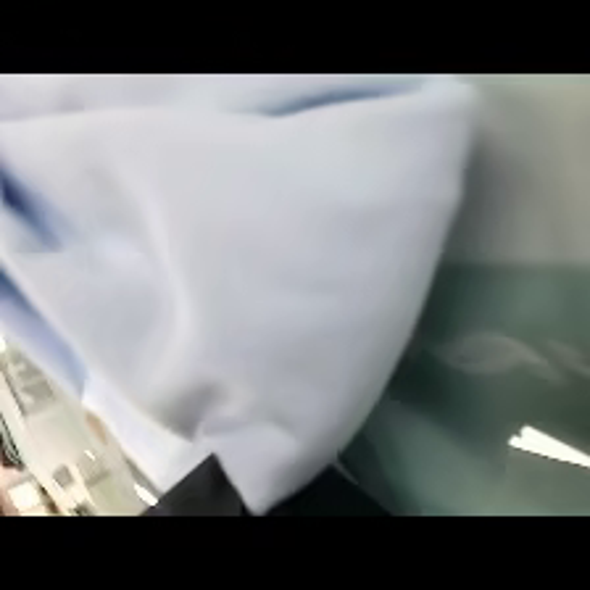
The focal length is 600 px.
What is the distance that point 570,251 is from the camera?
0.353ft

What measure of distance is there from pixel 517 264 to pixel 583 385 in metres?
0.027

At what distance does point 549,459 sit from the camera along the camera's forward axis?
0.134 m

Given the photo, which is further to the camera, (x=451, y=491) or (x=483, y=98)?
(x=451, y=491)

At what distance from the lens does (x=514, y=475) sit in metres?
0.144

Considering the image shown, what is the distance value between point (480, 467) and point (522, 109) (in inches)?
3.50

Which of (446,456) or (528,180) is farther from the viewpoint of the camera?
(446,456)

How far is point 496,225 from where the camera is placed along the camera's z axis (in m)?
0.118

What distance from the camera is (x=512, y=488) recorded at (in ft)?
0.482

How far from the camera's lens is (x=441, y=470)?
0.166 metres

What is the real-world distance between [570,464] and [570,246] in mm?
51

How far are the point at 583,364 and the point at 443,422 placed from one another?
4.6 cm

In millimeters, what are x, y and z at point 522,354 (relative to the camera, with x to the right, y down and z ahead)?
(56, 6, 127)

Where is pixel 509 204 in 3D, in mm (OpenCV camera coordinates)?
(47, -23, 113)

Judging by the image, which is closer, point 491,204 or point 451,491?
point 491,204

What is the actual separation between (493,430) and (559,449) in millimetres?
16

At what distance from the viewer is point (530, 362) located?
127 mm

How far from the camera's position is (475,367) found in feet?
0.458

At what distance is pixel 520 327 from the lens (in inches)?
4.90

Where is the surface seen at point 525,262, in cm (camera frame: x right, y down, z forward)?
(5.2, -1.3, 11.6)
